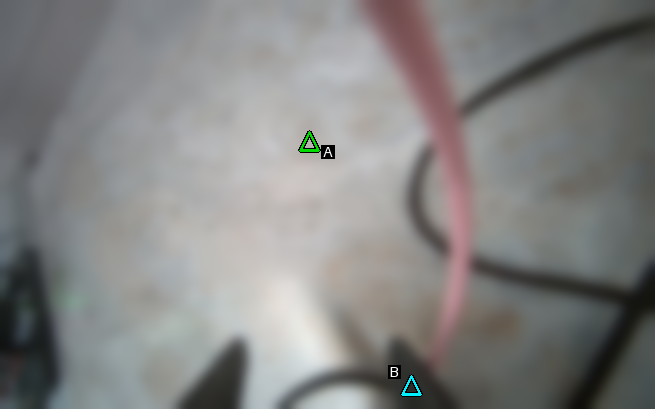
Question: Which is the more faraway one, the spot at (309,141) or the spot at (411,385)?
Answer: The spot at (309,141)

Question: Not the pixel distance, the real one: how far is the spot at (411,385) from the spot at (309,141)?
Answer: About 5.2 inches

